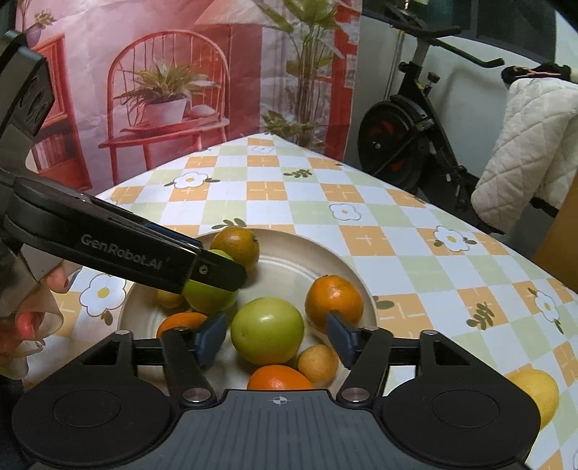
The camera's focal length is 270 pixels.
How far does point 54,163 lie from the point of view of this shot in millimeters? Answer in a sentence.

Relative to the camera, point 54,163 sits at a depth of 652 mm.

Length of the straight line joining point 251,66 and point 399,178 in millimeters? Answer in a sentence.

The estimated distance from point 399,178 to point 251,66 is 810 mm.

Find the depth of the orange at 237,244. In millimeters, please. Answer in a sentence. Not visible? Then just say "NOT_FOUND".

Relative to the camera, the orange at 237,244 sits at a depth of 222 mm.

